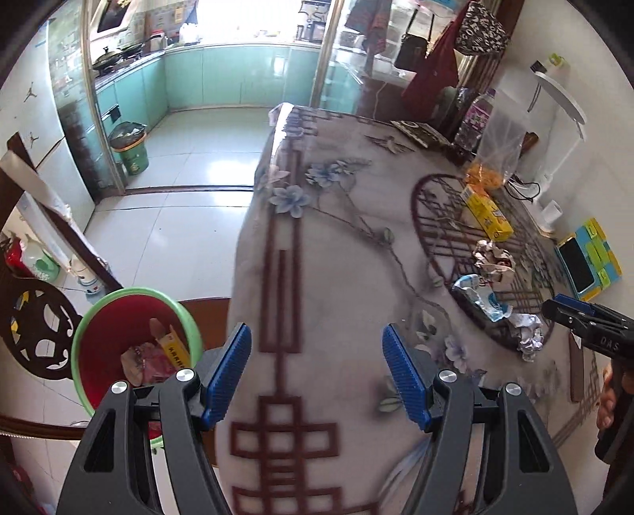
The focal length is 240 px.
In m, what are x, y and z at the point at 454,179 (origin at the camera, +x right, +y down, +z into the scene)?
(0.329, -0.209, 0.494)

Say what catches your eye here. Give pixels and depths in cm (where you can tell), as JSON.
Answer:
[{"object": "coloured box", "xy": [586, 261]}, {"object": "bottle", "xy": [475, 115], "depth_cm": 41.6}, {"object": "blue-white wrapper", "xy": [481, 297], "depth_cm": 30.4}, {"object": "table", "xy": [337, 258], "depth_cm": 30.2}, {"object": "green floor bin", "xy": [131, 146], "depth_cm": 113.3}, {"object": "white lamp", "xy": [562, 103]}]

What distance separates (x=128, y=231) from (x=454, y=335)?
152.8 cm

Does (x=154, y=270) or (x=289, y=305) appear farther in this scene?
(x=154, y=270)

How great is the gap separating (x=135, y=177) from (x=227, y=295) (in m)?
1.240

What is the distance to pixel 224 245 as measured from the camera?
3.776 feet

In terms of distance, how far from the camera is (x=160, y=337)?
36.7cm

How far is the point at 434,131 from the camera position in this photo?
56.8cm

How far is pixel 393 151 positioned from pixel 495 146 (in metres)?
0.277

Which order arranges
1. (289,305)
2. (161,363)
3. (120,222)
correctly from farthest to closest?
(120,222), (161,363), (289,305)

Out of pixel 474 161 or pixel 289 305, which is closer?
pixel 289 305

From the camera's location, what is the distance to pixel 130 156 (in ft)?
3.907

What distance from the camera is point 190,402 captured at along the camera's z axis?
0.064 meters

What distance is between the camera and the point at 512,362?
0.262 metres

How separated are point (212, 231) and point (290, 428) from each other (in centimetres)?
117.2

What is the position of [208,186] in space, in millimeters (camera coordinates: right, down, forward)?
(-683, -499, 1354)

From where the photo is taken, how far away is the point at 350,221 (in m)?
0.340

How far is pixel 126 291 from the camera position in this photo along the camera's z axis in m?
0.298
